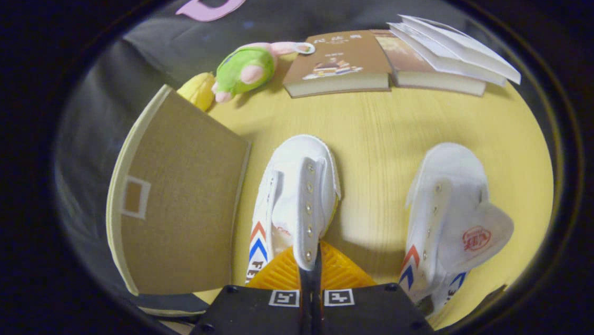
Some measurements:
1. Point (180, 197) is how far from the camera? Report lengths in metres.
The camera is 0.150 metres from point (180, 197).
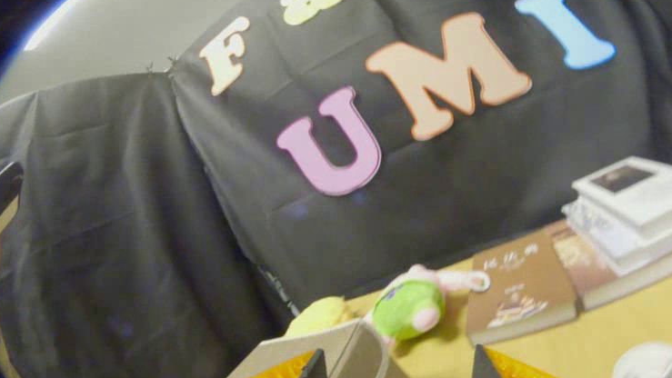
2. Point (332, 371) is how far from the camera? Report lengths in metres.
The camera is 0.212 metres from point (332, 371).
